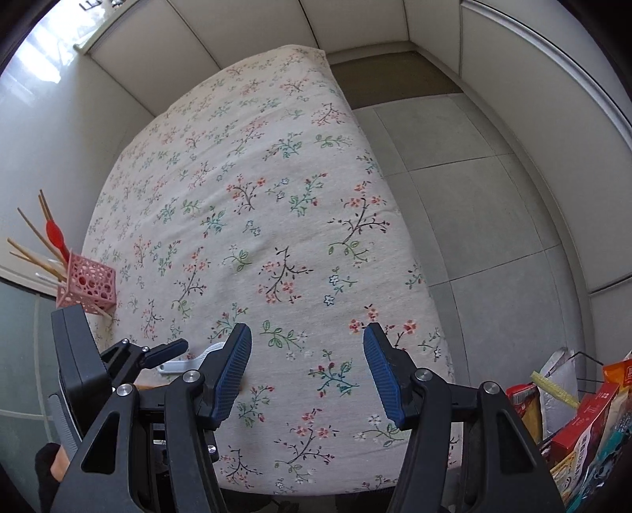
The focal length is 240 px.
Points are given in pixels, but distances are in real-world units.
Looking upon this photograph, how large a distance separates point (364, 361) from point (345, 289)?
2.52 inches

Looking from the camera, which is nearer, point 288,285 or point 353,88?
point 288,285

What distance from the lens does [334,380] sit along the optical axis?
0.19 m

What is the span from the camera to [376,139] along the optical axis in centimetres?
62.1

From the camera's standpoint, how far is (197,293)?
25.6 centimetres

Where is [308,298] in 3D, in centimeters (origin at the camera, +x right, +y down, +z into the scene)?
(-0.1, 2.8, 21.5)

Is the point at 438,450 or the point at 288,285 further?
the point at 288,285

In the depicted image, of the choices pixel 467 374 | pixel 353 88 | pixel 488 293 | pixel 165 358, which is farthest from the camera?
pixel 353 88

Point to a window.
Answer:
(42, 51)

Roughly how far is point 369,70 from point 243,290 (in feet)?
3.33

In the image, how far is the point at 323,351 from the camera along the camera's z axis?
0.20 m

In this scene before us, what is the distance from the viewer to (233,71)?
1.314ft

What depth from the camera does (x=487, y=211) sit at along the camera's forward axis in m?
0.47

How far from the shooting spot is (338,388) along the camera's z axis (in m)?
0.18

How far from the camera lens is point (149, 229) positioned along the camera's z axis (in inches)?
12.69

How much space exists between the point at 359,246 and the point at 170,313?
0.23 meters

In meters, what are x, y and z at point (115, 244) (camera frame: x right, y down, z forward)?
(-0.373, -0.043, 0.356)

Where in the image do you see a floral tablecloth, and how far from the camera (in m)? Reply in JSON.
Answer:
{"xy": [276, 188], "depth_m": 0.260}

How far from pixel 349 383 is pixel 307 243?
13.3 cm
